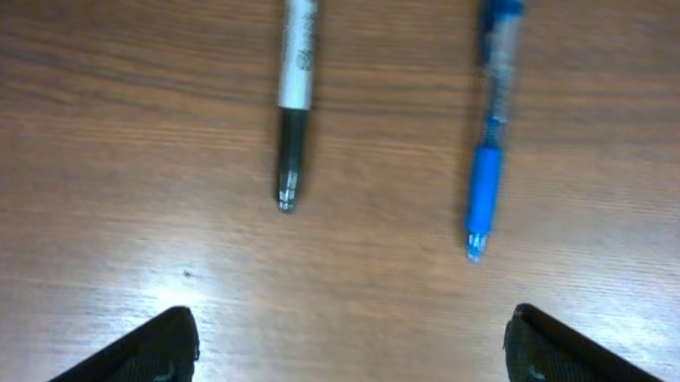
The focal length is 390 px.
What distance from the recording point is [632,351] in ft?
0.651

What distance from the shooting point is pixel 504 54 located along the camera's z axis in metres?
0.167

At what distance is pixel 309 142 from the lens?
191mm

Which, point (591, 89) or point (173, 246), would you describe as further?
point (173, 246)

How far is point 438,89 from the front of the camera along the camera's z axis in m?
0.178

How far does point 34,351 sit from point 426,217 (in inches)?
9.67

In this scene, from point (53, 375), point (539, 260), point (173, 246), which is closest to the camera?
point (539, 260)

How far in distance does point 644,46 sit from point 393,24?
111mm

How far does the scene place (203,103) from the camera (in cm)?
19.2

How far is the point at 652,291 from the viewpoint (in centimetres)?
18.9

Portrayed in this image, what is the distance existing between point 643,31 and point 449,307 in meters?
0.156

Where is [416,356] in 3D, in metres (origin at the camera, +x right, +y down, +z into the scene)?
(0.042, 0.091, 0.213)

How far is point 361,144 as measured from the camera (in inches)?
7.42

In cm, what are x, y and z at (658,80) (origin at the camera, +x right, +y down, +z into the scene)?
(14.2, -4.9, 16.7)

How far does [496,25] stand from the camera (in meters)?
0.164

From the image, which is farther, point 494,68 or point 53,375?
point 53,375

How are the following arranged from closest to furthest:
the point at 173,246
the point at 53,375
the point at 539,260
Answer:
the point at 539,260 < the point at 173,246 < the point at 53,375

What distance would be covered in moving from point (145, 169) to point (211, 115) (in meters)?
0.047

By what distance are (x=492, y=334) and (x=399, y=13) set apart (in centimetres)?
16.8

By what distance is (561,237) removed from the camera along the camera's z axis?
0.618 feet

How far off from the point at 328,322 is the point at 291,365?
0.119 ft

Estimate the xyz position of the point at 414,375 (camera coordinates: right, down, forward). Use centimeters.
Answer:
(4.1, 10.3, 21.6)

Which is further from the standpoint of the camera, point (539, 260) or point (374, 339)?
point (374, 339)
